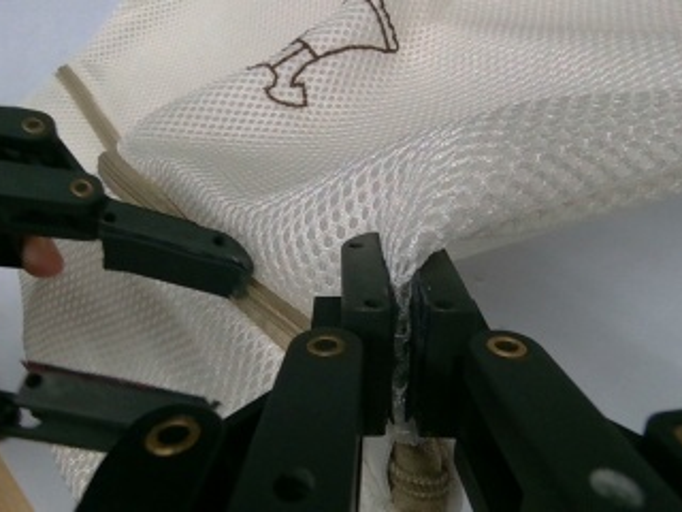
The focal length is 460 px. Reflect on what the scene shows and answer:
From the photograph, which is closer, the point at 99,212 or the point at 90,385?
the point at 90,385

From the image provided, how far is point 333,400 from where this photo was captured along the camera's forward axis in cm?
6.2

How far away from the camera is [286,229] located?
0.476ft

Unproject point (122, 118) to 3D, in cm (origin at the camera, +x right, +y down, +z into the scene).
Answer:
(-14.1, -8.9, 30.0)

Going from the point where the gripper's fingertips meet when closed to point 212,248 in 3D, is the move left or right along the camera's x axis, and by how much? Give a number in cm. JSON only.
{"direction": "left", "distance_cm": 5.3}

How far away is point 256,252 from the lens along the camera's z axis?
158 millimetres

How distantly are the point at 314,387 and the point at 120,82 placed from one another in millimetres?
318

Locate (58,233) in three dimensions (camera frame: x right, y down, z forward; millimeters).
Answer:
(-95, -8, 156)

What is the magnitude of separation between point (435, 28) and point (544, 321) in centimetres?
15.4

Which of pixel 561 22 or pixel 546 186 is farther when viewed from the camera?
pixel 561 22

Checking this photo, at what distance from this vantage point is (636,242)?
17.8 centimetres

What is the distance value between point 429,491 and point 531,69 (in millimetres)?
183

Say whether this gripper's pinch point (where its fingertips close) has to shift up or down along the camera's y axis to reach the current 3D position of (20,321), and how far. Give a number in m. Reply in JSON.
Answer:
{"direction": "down", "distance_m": 0.029}

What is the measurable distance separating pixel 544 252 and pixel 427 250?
0.110 m

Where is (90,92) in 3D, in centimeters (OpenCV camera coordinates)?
(-17.3, -11.3, 32.0)

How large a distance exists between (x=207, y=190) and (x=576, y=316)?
152 millimetres

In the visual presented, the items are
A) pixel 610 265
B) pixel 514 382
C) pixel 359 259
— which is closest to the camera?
pixel 514 382

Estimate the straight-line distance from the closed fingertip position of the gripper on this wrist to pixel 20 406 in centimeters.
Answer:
9.7

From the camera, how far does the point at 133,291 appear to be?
0.594 ft

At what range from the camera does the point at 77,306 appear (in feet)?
0.607

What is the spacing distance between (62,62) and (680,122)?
40.2 centimetres

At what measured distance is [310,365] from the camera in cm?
6.9

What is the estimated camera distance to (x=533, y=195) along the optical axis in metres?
0.106

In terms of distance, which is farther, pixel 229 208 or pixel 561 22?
pixel 561 22

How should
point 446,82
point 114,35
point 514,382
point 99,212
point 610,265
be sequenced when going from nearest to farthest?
1. point 514,382
2. point 99,212
3. point 610,265
4. point 446,82
5. point 114,35

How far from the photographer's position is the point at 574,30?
0.199 metres

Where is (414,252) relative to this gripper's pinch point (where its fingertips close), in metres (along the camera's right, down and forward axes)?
(0.005, -0.009, -0.015)
